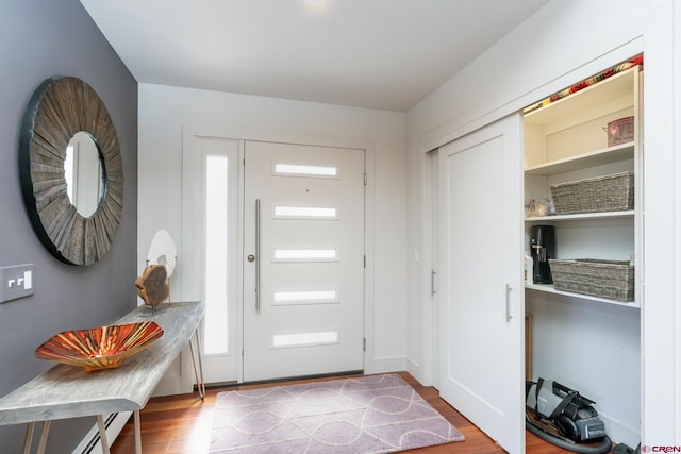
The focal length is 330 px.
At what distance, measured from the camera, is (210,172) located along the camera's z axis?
9.25ft

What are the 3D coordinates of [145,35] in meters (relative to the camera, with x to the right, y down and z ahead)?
(-1.22, -1.19, 2.04)

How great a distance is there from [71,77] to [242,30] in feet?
3.06

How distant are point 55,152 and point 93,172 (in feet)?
1.26

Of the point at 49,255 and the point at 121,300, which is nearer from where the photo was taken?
the point at 49,255

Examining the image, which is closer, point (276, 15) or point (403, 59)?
point (276, 15)

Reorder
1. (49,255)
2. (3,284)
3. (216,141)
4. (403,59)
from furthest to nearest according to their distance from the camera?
(216,141) > (403,59) > (49,255) > (3,284)

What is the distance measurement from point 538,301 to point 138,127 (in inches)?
139

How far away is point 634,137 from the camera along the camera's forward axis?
1.70 m

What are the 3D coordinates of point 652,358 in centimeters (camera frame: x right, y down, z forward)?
(121, 51, 127)

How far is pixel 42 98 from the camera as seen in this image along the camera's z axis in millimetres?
1366

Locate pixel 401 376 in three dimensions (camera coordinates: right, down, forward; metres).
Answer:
(0.57, 1.39, 3.04)

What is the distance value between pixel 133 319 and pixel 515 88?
275 centimetres

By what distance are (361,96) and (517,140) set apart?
1.46 meters

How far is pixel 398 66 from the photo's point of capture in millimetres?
2406

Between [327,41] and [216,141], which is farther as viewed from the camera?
[216,141]

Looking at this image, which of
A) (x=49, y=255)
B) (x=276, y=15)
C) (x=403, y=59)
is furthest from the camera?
(x=403, y=59)

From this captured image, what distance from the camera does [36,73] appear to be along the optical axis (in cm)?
139

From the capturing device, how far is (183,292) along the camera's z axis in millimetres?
2730

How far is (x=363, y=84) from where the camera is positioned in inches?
106

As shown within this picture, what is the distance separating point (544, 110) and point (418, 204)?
118cm

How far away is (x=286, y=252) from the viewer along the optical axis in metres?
2.97

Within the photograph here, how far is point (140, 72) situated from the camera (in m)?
2.51
